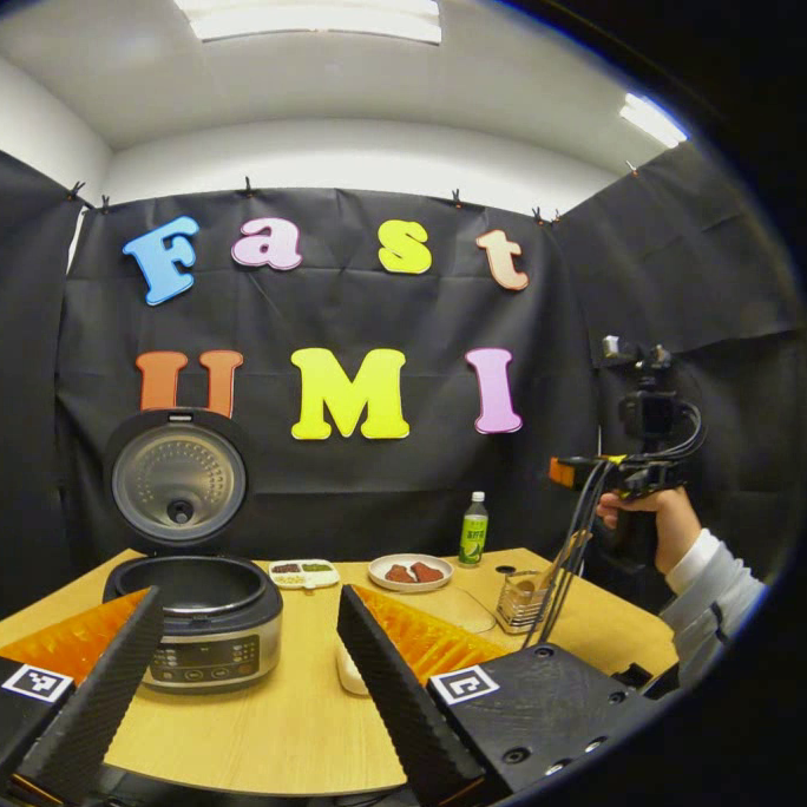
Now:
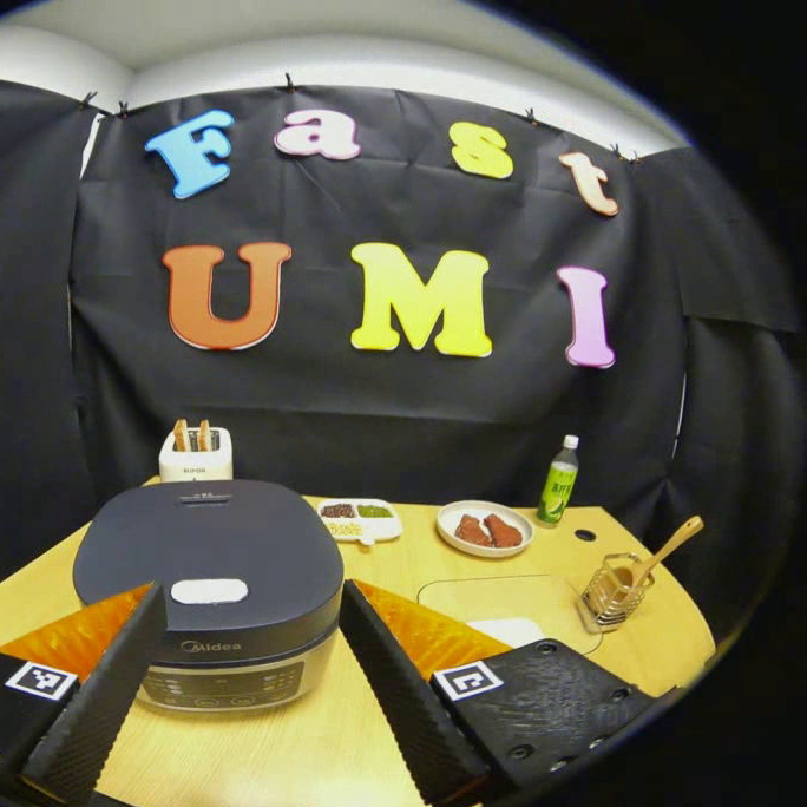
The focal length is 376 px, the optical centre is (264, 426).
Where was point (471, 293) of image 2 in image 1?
[390, 385]
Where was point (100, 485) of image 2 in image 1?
[77, 557]
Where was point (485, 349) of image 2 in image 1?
[403, 432]
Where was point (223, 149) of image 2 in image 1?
[189, 258]
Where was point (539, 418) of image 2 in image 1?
[455, 481]
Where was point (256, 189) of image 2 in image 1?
[215, 299]
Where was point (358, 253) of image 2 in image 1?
[296, 357]
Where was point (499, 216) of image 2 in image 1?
[416, 310]
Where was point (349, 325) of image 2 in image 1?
[290, 420]
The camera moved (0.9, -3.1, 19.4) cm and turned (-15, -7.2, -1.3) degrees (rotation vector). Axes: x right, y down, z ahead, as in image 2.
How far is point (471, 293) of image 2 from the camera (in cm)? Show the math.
In image 1: (390, 385)
Lens distortion: too large to triangulate
Estimated depth: about 78.3 cm
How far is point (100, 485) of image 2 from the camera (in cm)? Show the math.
In image 1: (77, 557)
Lens distortion: too large to triangulate
Estimated depth: about 107.4 cm
